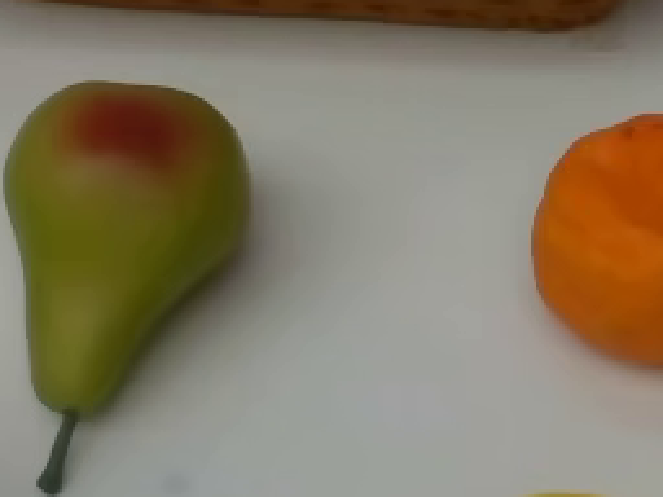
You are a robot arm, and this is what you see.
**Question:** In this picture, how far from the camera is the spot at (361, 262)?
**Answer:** 49.6 cm

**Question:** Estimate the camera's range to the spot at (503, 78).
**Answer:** 54.1 cm

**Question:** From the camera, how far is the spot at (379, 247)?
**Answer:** 49.9 cm

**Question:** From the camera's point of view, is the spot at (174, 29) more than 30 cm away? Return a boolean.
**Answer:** True

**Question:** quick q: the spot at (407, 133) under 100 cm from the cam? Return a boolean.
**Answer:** True

